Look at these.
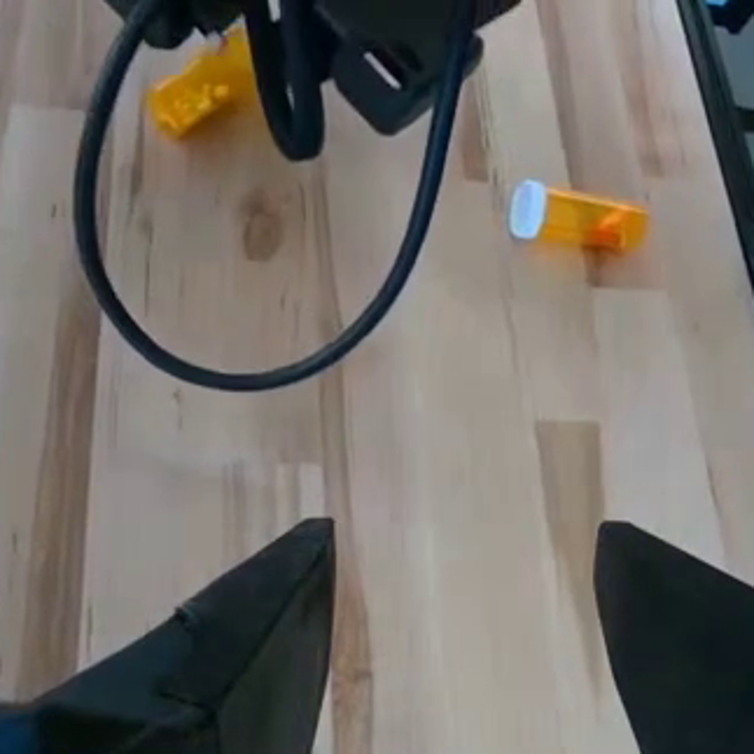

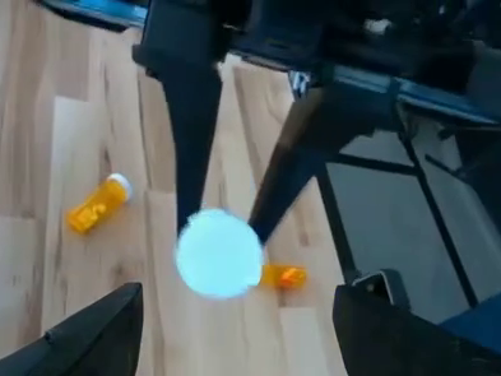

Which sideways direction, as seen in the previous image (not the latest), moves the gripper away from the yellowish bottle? left
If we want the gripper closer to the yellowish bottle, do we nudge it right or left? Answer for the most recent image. left
